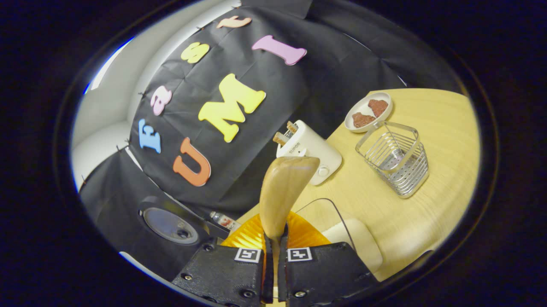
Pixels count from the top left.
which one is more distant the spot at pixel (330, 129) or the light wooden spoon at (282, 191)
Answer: spot at pixel (330, 129)
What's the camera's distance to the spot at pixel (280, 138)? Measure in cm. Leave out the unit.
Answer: 37.9
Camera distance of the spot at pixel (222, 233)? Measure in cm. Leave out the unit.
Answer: 84.0
